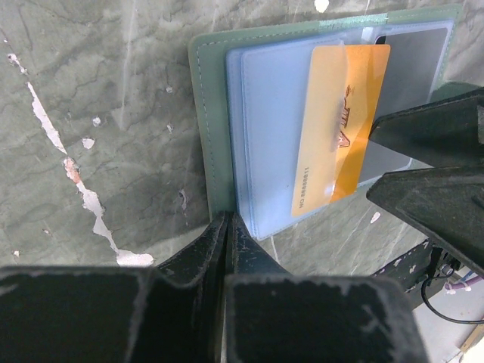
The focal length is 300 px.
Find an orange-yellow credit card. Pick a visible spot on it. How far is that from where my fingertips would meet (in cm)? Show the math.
Where the fingertips would meet: pixel (243, 221), depth ≈ 14.9 cm
Orange-yellow credit card: pixel (346, 73), depth ≈ 13.6 cm
Ahead = object depth - fingertip depth = 13.6 - 14.9 = -1.3 cm
Right of the fingertips ≈ 4.8 cm
Down from the fingertips ≈ -7.0 cm
Distance = √(ahead² + right² + down²) = √((-1.3)² + 4.8² + (-7.0)²) = 8.6 cm
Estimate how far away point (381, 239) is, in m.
0.25
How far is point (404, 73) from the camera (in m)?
0.16
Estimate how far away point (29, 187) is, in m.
0.10
